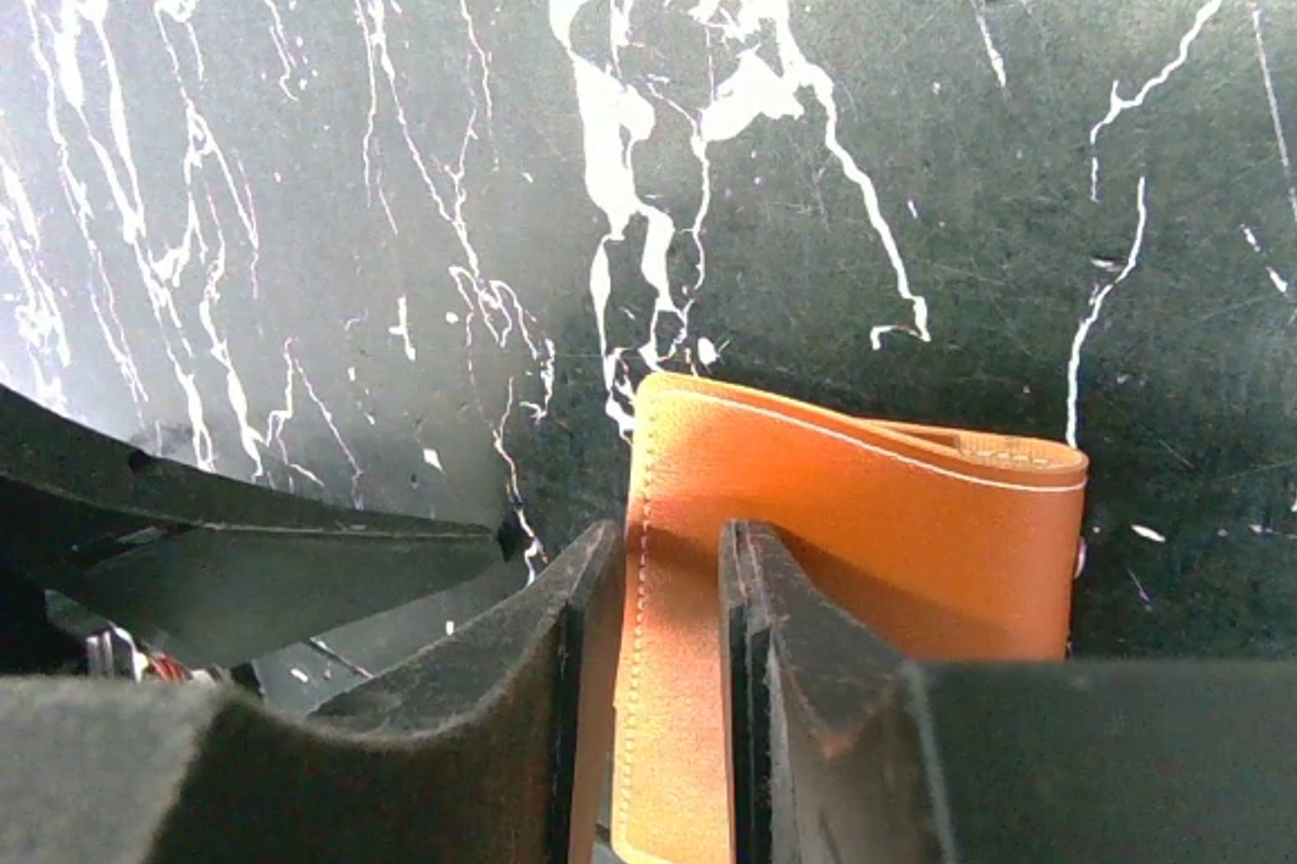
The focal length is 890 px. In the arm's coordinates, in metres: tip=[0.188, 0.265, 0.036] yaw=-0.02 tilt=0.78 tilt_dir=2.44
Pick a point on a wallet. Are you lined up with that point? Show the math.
Wallet: pixel (939, 535)
Spot straight below the gripper: (672, 535)
Error right in the picture ~ 0.043 m
Error up in the picture ~ 0.011 m
Picture right, in the arm's axes = (cos(yaw), sin(yaw)) = (cos(-0.02), sin(-0.02)) = (1.000, -0.020)
Picture up, in the arm's axes = (-sin(yaw), cos(yaw)) = (0.020, 1.000)
Move = error right * picture right + error up * picture up = 0.043 * (1.000, -0.020) + 0.011 * (0.020, 1.000) = (0.043, 0.010) m
Goal = tip + move = (0.188, 0.265) + (0.043, 0.010) = (0.231, 0.275) m
Length of the move = sqrt(0.043**2 + 0.010**2) = 0.044 m
Lined up (within 0.02 m)? 0.044 >= 0.02, so no
